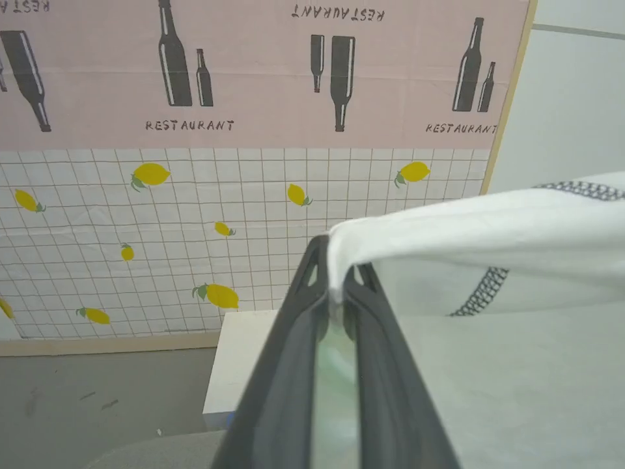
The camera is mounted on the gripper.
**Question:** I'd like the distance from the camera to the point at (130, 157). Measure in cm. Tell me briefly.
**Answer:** Around 66.6 cm.

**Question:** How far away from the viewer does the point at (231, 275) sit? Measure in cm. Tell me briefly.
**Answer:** Maybe 84.5 cm.

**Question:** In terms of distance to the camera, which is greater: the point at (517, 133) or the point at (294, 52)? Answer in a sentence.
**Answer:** The point at (517, 133) lies farther out.

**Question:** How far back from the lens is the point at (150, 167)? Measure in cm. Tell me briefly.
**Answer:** Somewhere near 68.0 cm.

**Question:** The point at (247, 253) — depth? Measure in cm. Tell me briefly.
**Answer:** About 81.5 cm from the camera.

